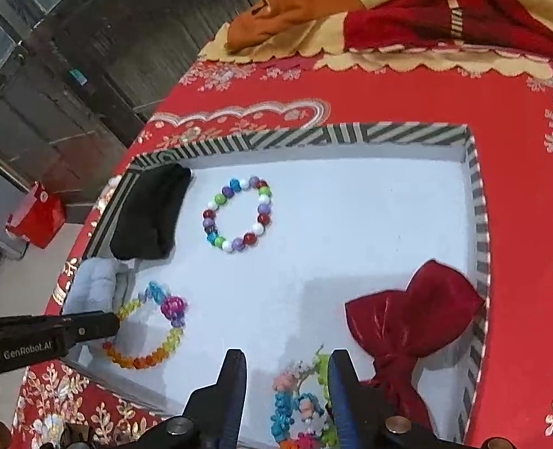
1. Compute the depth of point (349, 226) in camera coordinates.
Roughly 0.240 meters.
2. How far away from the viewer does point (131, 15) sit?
Roughly 0.742 meters.
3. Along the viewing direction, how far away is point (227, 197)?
Roughly 0.303 meters.
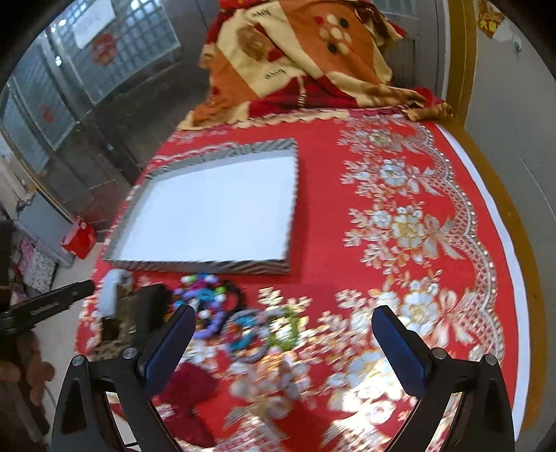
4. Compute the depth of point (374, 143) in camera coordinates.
Roughly 0.342 meters.
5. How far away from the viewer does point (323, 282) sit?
Roughly 0.233 meters.
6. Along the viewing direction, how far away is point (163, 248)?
Roughly 0.305 meters.
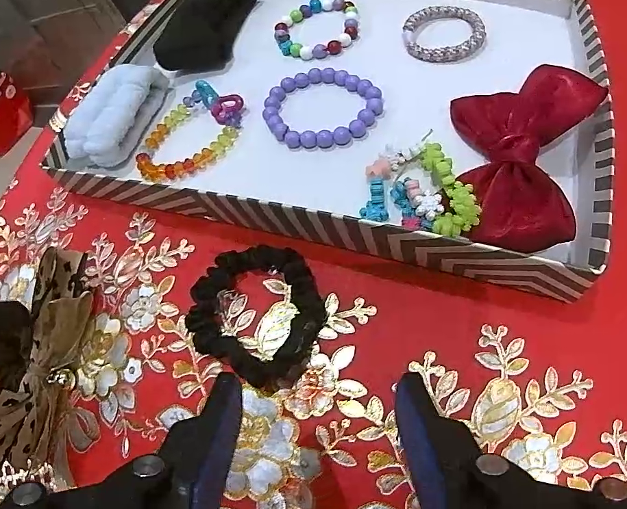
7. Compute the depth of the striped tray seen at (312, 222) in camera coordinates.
Roughly 0.180 meters.
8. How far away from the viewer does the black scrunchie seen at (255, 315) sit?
Roughly 0.199 meters.
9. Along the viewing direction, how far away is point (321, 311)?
Roughly 0.187 meters.
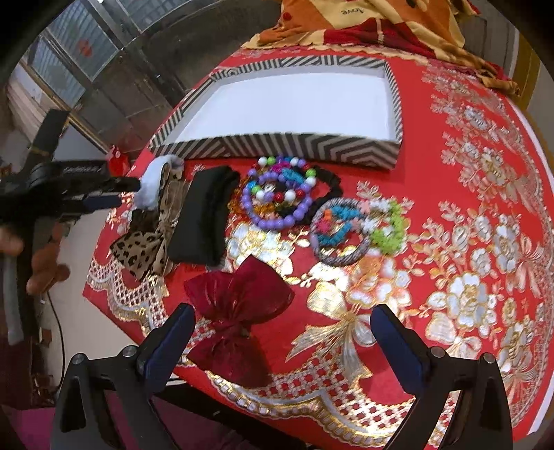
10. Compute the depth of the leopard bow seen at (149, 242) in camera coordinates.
Roughly 0.195 meters.
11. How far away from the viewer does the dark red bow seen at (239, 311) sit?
Roughly 0.158 meters.
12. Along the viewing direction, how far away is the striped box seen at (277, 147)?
Roughly 0.199 meters.
